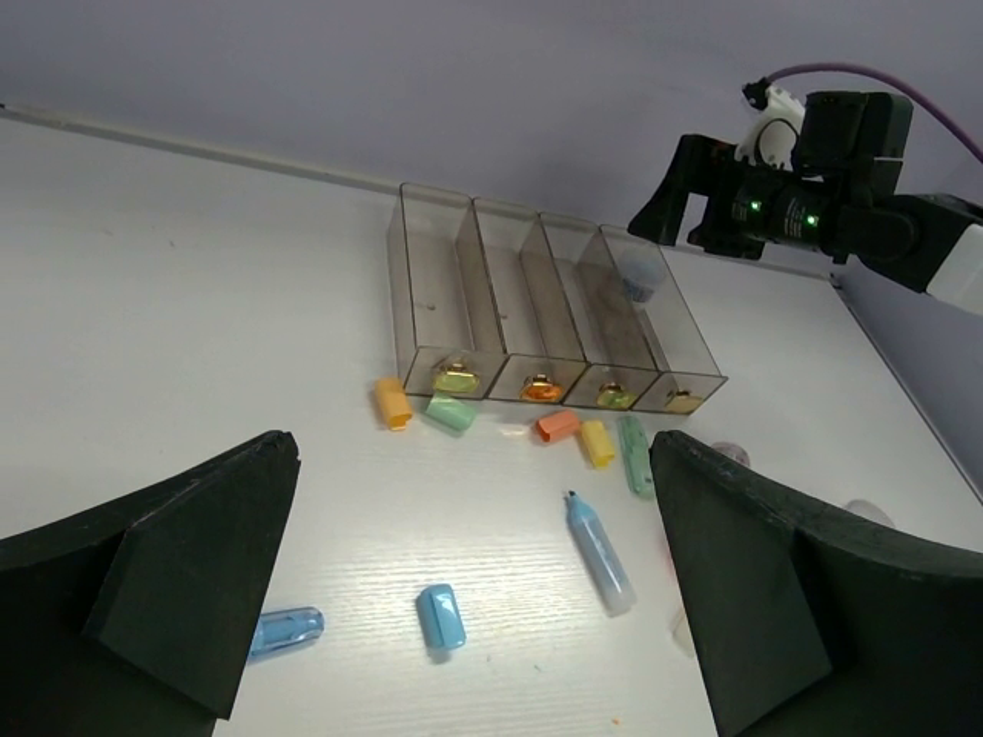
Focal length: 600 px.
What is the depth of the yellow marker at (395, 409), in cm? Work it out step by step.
Actual size ≈ 4.7 cm
Endpoints: (383, 378), (403, 429)
Size in the image = sqrt((403 - 383)^2 + (429 - 378)^2) = 55 px
Depth = focal length * actual size / size in the image = 600 * 4.7 / 55 = 51.3 cm
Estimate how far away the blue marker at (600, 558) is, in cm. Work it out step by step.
Actual size ≈ 10.3 cm
Endpoints: (569, 492), (625, 612)
Size in the image = sqrt((625 - 569)^2 + (612 - 492)^2) = 132 px
Depth = focal length * actual size / size in the image = 600 * 10.3 / 132 = 46.8 cm
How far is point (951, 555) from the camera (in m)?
0.071
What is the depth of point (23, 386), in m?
0.412
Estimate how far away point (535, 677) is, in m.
0.414
